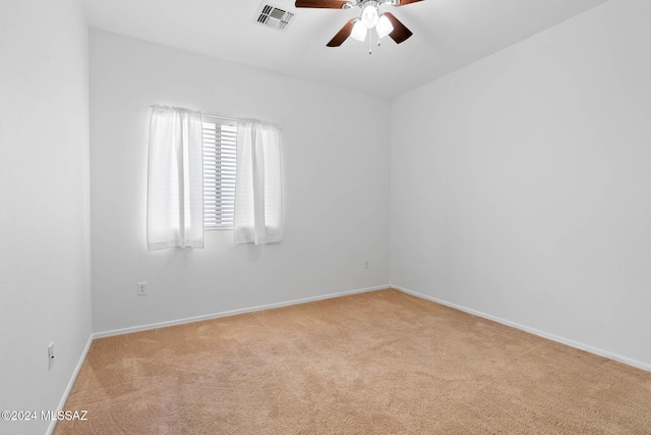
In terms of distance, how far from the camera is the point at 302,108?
410cm

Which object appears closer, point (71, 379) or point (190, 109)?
point (71, 379)

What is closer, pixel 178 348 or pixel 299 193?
pixel 178 348

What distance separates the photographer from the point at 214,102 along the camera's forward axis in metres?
3.51

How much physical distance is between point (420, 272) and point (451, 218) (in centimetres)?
89

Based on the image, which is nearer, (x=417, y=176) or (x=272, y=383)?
(x=272, y=383)

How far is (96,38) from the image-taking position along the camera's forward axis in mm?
2957

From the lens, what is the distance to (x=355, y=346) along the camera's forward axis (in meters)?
2.79

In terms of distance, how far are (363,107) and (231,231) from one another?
8.52ft

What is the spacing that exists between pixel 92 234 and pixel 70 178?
1.00 m

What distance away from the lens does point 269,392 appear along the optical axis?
2.07 metres

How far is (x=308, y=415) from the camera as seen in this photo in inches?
72.6

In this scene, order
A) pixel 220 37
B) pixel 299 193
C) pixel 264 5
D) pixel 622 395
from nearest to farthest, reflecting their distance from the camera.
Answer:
pixel 622 395, pixel 264 5, pixel 220 37, pixel 299 193

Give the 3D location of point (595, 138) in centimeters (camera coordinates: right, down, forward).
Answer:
(229, -67, 268)

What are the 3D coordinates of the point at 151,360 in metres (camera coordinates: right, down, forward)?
(-1.40, 1.14, 2.53)

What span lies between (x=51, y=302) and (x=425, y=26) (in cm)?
351

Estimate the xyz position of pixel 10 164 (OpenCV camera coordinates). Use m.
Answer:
(-1.25, -0.21, 1.25)

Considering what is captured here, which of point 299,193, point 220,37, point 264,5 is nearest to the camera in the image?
point 264,5

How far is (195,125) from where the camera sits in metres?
3.34

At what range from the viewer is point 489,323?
133 inches

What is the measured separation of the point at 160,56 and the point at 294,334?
312 centimetres

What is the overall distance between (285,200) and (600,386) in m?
3.31

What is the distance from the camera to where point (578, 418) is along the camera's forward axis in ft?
6.01
